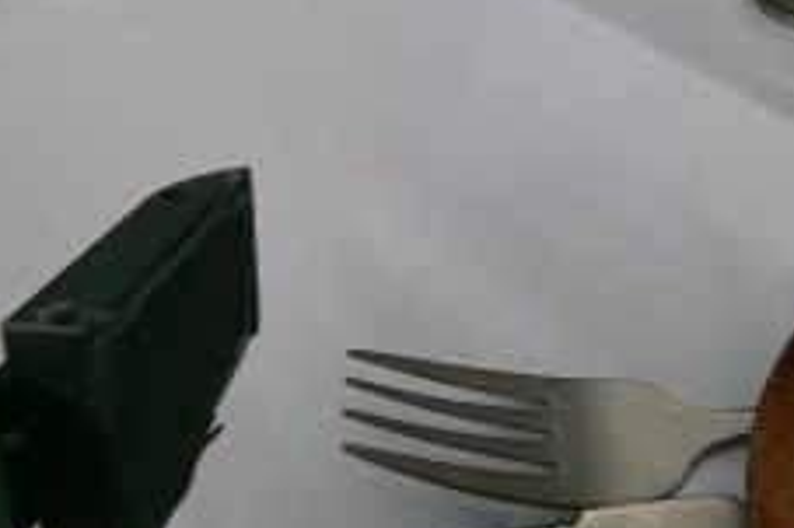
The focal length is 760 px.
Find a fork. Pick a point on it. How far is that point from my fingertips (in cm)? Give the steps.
Where the fingertips would meet: at (531, 198), depth: about 11.2 cm
Fork: at (610, 449), depth: about 13.3 cm
Forward = object depth - fingertip depth = 13.3 - 11.2 = 2.1 cm
Right of the fingertips: about 1.6 cm
Down from the fingertips: about 4.5 cm
Distance = sqrt(forward^2 + right^2 + down^2) = sqrt(2.1^2 + 1.6^2 + 4.5^2) = 5.2 cm
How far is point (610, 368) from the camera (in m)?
0.146
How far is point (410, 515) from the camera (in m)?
0.130
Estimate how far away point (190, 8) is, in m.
0.232
